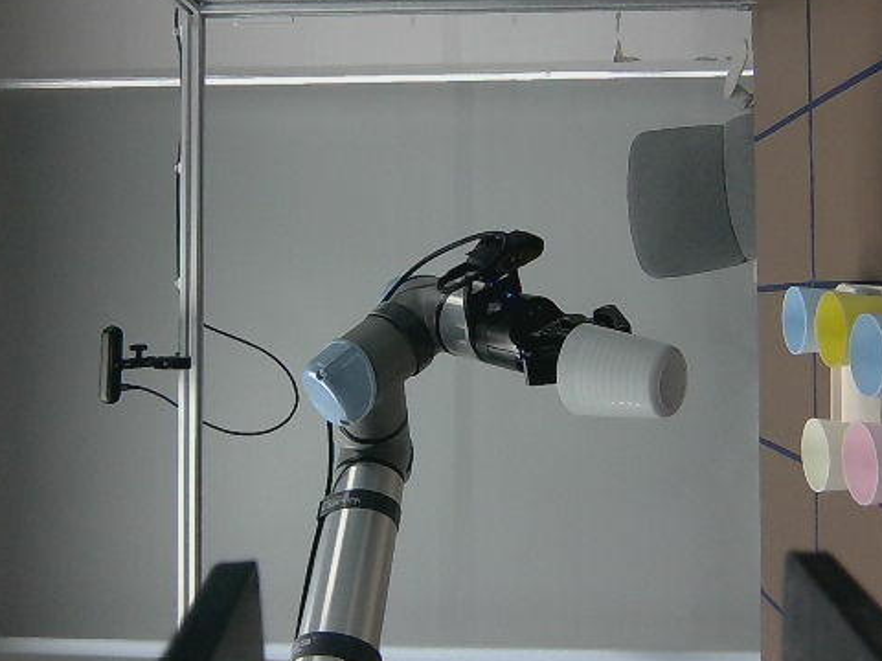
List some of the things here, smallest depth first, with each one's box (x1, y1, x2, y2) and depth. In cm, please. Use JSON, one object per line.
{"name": "blue cup", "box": [781, 286, 831, 354], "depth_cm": 94.8}
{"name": "gray chair", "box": [627, 114, 755, 277], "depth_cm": 215.3}

